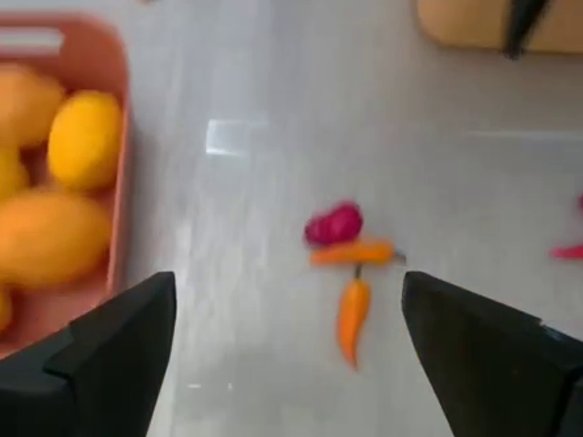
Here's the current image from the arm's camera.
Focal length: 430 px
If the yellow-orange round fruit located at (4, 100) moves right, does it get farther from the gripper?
Nope.
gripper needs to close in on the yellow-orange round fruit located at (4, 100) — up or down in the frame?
Up.
